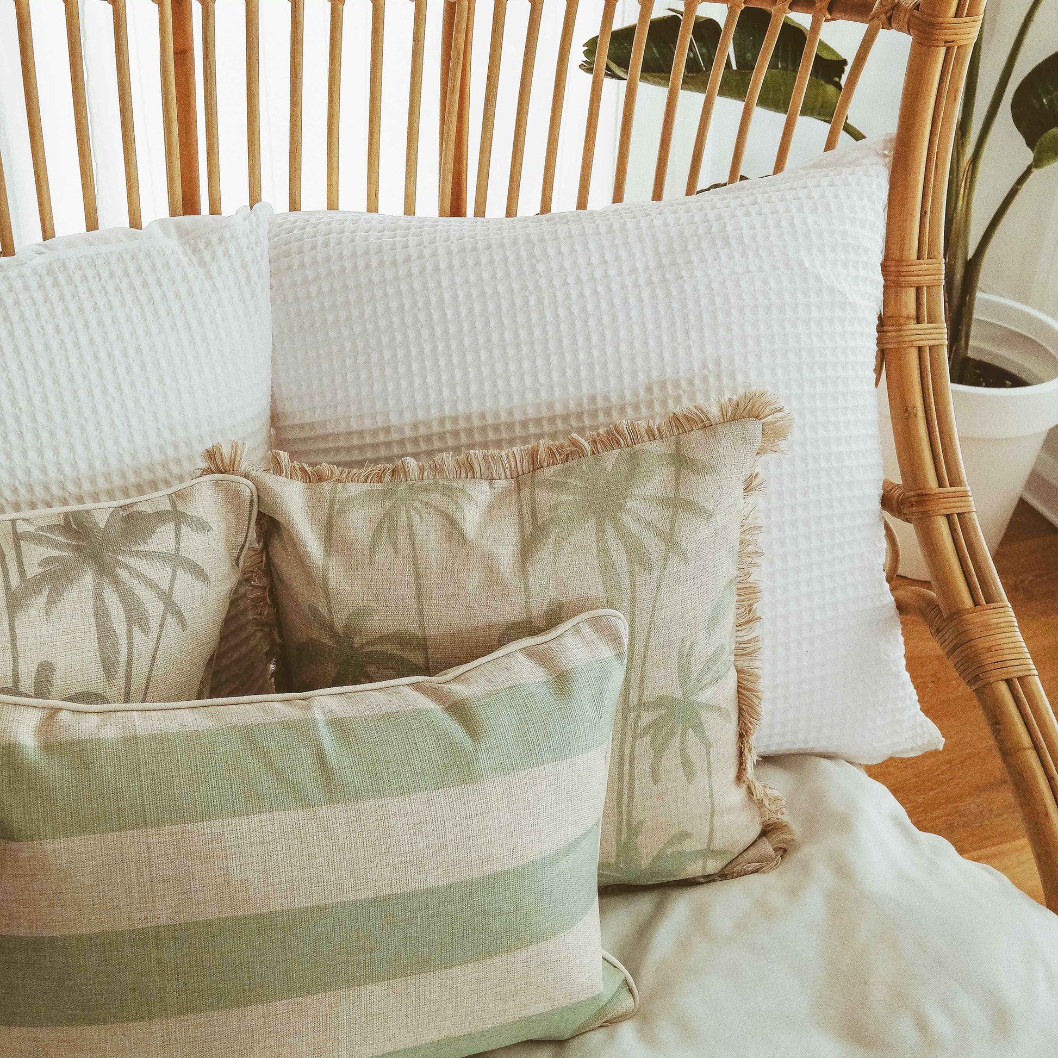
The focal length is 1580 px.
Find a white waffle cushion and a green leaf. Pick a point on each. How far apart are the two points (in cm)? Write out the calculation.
White waffle cushion: at (634, 352), depth ~ 146.0 cm
Green leaf: at (740, 69), depth ~ 213.7 cm
Difference in the image plane ~ 49.7 cm
Depth difference = 213.7 - 146.0 = 67.7 cm
Total distance = sqrt(difference in the image plane**2 + depth difference**2) = sqrt(49.7**2 + 67.7**2) = 84.0 cm
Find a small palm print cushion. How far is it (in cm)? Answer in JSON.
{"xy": [545, 573], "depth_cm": 135.3}
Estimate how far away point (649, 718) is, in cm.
137.9
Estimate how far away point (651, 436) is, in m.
1.409
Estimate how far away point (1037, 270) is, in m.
2.845
